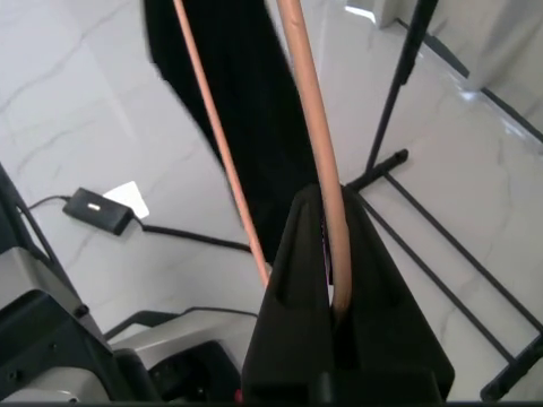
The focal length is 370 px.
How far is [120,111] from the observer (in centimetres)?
143.6

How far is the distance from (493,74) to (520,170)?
15.83 inches

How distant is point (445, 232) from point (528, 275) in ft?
0.936

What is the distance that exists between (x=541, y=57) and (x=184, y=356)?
1.501m

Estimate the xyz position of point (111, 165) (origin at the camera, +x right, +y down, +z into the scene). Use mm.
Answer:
(-564, -135, 1319)

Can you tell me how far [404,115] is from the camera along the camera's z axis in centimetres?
143.1

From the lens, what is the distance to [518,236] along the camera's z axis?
3.839 ft

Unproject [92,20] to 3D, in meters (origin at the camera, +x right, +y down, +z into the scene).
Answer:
(-0.816, -0.835, 1.694)

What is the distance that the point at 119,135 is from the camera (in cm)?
138.2

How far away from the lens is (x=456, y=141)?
4.472 feet

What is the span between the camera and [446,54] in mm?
1561

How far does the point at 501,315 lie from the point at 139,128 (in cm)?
138.1

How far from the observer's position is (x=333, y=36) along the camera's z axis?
1.654m

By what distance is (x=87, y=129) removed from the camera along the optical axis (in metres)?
1.396

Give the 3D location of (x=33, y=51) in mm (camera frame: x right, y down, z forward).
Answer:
(-1015, -651, 1596)

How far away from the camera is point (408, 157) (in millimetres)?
1335

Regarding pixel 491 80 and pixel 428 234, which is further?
pixel 491 80

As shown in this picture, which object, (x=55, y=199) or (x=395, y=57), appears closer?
(x=55, y=199)

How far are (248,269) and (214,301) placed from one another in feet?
0.451

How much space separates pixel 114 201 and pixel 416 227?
0.996 meters
